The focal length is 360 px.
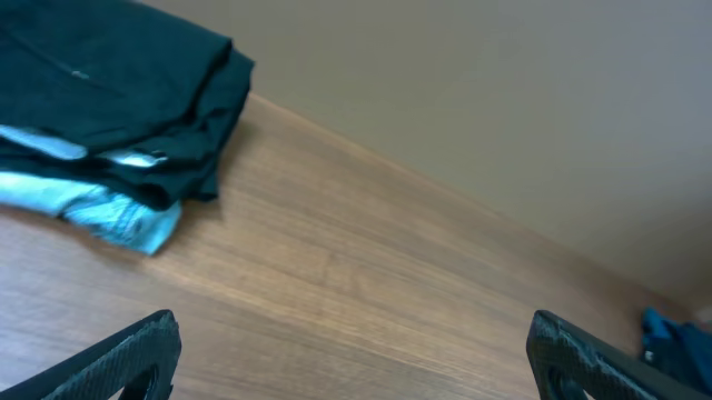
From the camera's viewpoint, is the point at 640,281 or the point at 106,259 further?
the point at 640,281

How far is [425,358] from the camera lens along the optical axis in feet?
1.156

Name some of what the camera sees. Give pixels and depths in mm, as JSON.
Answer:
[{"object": "black garment", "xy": [111, 95], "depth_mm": 320}]

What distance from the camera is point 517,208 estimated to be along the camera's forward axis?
698 mm

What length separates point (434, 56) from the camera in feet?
1.748

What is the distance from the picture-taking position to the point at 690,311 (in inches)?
33.73

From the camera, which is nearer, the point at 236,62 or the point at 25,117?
the point at 25,117

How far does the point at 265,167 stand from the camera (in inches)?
17.78

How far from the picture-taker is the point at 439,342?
1.237 ft

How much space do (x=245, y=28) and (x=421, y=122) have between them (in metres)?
0.305

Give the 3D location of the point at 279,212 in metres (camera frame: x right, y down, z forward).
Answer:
(-0.086, 0.013, 0.403)

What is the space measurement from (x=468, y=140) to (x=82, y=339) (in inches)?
22.25

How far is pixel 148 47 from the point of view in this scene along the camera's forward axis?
373mm

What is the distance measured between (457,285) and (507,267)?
0.492 ft

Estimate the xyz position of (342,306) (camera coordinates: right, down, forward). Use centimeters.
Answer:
(-1.5, 10.2, 34.9)

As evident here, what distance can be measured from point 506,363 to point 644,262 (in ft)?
1.921

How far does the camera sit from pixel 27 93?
29.0 cm

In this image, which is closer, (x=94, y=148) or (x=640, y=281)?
(x=94, y=148)
